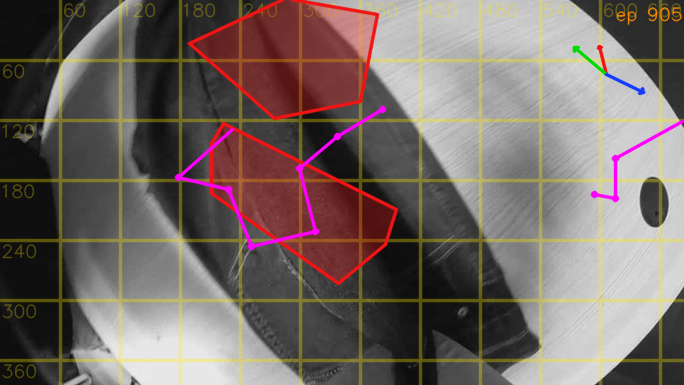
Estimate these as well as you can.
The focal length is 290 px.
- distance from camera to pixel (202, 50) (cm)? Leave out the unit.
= 21.2
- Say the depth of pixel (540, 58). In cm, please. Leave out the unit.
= 17.4
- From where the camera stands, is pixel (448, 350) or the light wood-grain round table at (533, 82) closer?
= pixel (448, 350)
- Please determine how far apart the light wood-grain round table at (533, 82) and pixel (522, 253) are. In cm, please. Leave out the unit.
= 15.1
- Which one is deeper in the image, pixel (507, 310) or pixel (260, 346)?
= pixel (260, 346)
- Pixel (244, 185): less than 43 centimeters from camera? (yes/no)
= Yes.
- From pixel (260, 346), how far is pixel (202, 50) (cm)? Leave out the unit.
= 28.7
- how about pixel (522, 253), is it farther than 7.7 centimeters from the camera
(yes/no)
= Yes.
